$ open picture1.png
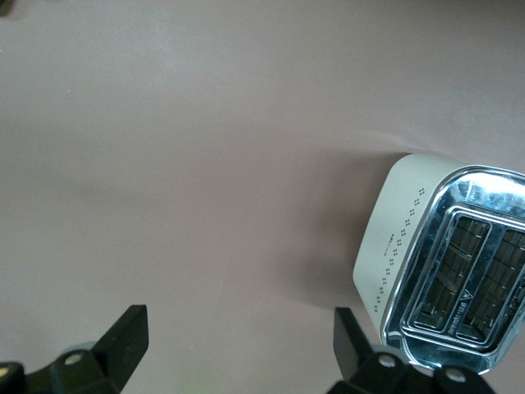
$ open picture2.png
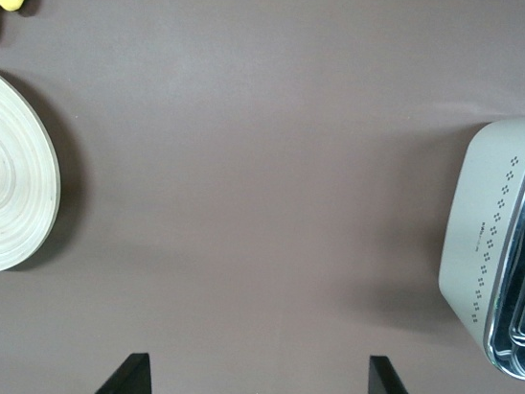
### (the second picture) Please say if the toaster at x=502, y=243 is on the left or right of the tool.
Right.

